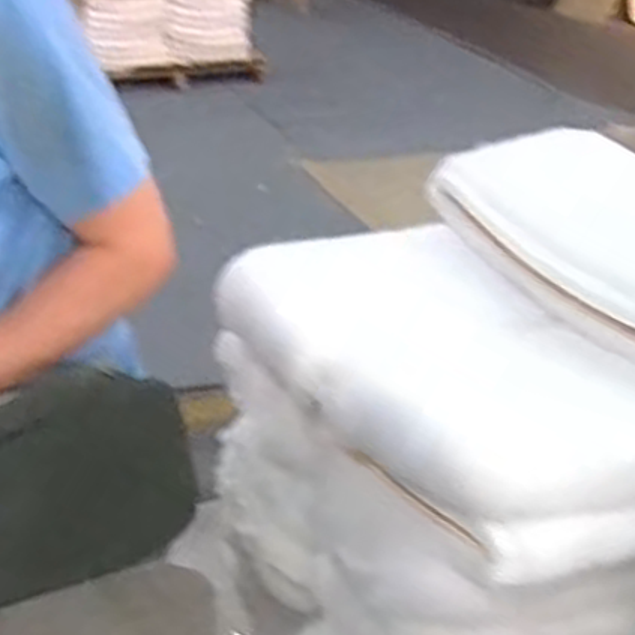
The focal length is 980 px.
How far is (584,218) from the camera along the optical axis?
98.6 cm

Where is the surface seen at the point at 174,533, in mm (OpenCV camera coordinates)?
(-157, 238, 1066)

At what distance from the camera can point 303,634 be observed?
0.91 m

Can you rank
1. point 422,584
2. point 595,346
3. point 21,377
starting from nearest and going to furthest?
point 422,584 → point 595,346 → point 21,377

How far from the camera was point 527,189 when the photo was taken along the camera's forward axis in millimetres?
1009

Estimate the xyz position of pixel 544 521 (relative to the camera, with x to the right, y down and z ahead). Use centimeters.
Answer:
(15.0, 13.5, 63.0)

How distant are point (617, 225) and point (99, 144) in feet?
1.65

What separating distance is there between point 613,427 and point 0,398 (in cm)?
57.7

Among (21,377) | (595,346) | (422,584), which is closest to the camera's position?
(422,584)

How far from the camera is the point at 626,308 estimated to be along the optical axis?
82.5cm

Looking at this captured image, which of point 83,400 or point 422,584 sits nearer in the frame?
point 422,584

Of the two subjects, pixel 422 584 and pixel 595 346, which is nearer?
pixel 422 584

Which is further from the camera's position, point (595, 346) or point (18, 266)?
point (18, 266)

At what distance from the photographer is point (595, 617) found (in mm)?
710

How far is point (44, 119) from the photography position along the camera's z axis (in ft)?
2.99

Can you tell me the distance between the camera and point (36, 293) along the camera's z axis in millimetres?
947

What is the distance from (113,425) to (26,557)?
0.17m

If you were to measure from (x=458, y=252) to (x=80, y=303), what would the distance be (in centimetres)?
36.4

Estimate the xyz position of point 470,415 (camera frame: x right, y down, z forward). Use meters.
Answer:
(0.116, 0.074, 0.735)

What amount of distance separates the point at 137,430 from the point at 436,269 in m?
0.35

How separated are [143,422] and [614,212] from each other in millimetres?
525

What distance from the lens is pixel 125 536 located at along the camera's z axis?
104.7 cm

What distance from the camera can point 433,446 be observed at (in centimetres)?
66.0
